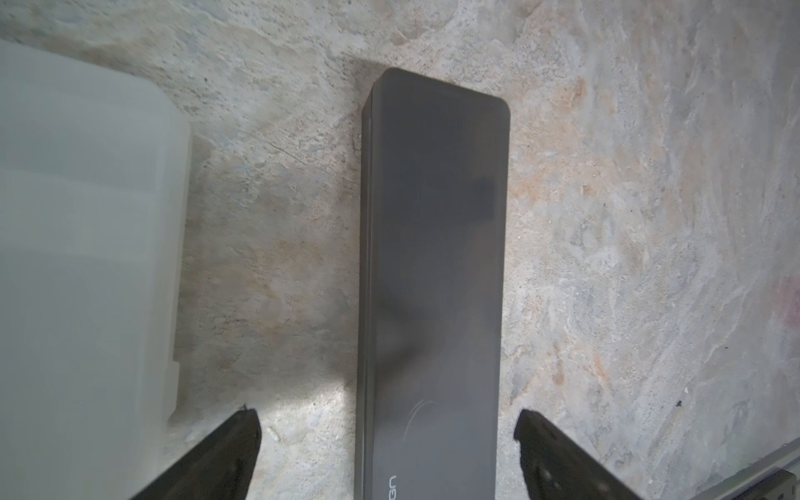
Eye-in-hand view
<question>Looking at this wrist-camera photo, should the end effector go up or down to be pointed right at the matte black slim case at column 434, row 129? Answer in a sentence.</question>
<answer>For the fingers to point right at the matte black slim case, the wrist-cam view says move up.</answer>
<question>What's the sideways correction so the jaws line up with the matte black slim case? Answer in a sentence.</question>
<answer>Relative to the jaws, the side-to-side position of the matte black slim case is 0.018 metres right.</answer>
<question>How far is the matte black slim case from me, looking through this camera? Answer in a sentence.</question>
<answer>From the lens, the matte black slim case is about 0.119 metres away.</answer>
